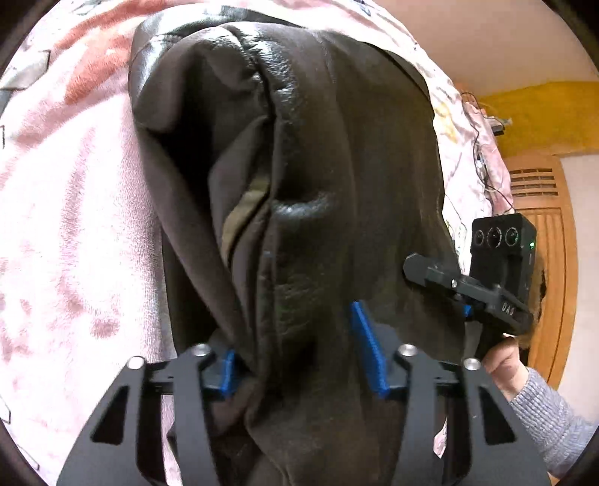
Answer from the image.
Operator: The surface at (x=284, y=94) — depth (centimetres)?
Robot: 6.8 centimetres
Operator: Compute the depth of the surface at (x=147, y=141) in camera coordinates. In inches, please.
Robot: 3.5 inches
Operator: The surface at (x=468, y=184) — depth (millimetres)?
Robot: 476 millimetres
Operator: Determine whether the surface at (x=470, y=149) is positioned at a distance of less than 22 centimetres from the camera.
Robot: Nope
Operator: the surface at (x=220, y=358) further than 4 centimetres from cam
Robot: Yep
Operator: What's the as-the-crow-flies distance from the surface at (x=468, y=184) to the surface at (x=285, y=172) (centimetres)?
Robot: 61.6 centimetres
